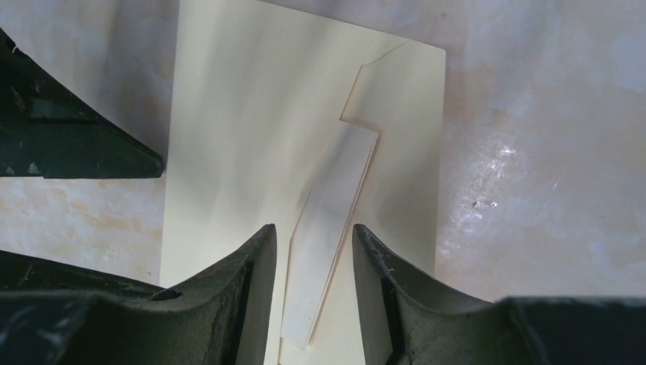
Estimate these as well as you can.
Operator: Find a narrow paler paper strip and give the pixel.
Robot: x=329, y=229
